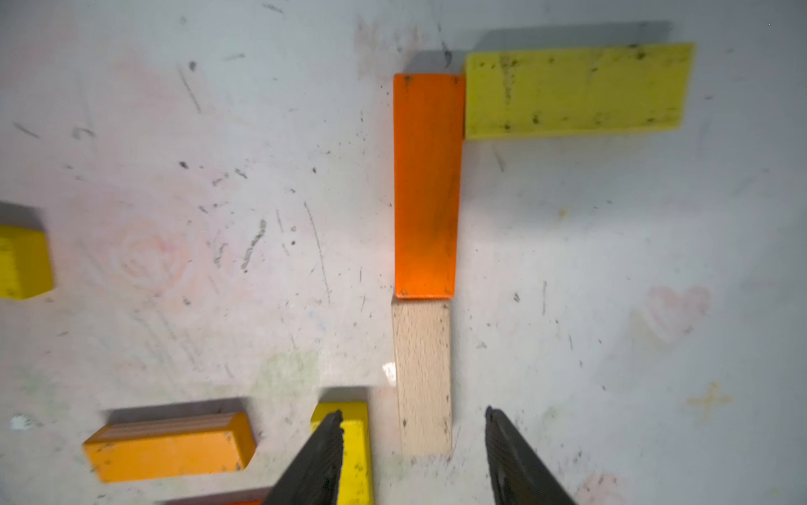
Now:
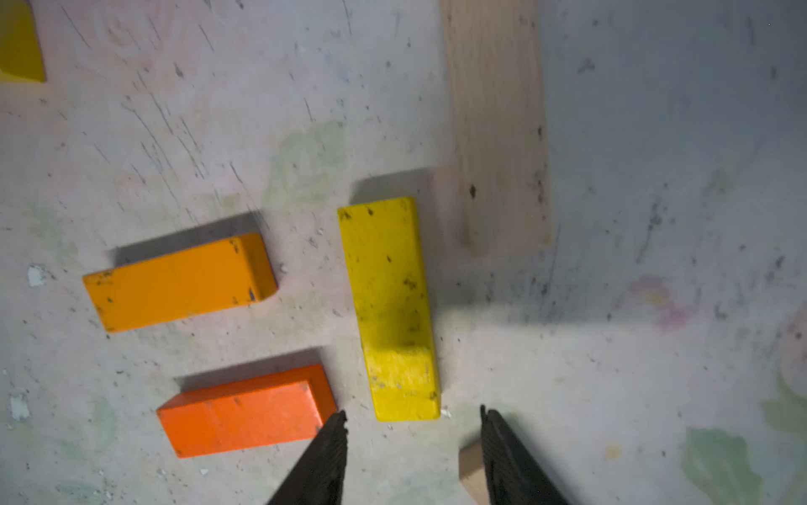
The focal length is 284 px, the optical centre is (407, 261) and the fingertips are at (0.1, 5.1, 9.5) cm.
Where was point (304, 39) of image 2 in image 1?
[294, 300]
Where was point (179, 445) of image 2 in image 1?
out of view
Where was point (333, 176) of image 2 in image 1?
[308, 383]
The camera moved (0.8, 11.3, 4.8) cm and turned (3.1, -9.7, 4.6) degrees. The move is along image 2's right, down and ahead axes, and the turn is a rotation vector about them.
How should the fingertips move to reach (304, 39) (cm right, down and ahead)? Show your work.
Match in image 1: (294, 300)
Lens distortion: small
Without the rotation = (294, 300) rotated by (-3.1, 9.7, -4.6) degrees = (350, 320)
Shift in y = 320 − 39 = 281 px
Pixels from centre = 320 − 261 = 59 px
Depth = (focal length × move down − pixels from centre × move ahead) / shift = (284 × 11.3 − 59 × 4.8) / 281 = (3209.2 − 283.2) / 281 = 2926 / 281 = 10.4 cm
Right of the camera ≈ -3.8 cm
Down from the camera ≈ -7.6 cm
Offset = (right, down, depth) − fingertips = (-3.8, -7.6, 10.4) − (0.1, 5.1, 9.5) = (-3.9, -12.7, 0.9) cm
Between the fingers? no
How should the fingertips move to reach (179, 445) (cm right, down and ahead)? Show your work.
Match in image 1: out of view, so can't triangulate
Depth ≈ 15.0 cm
Right of the camera ≈ -12.1 cm
Down from the camera ≈ 9.0 cm
Offset = (right, down, depth) − fingertips = (-12.1, 9.0, 15.0) − (0.1, 5.1, 9.5) = (-12.2, 3.9, 5.5) cm
Between the fingers? no
